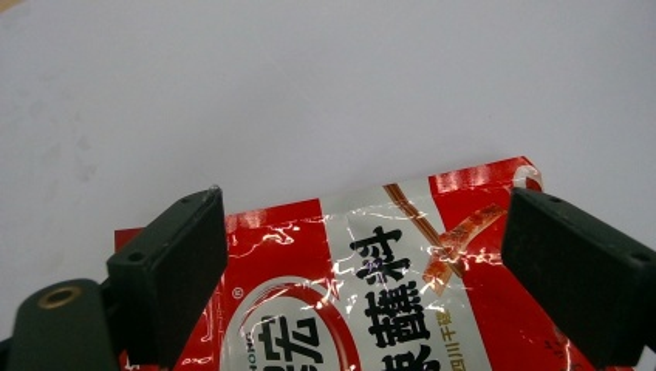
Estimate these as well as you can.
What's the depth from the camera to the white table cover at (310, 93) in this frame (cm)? 21.9
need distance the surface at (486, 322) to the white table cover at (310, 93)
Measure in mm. 162
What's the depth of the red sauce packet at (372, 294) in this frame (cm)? 16.1
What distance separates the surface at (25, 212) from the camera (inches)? 7.8
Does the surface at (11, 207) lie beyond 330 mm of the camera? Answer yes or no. No
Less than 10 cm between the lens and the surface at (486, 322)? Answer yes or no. No
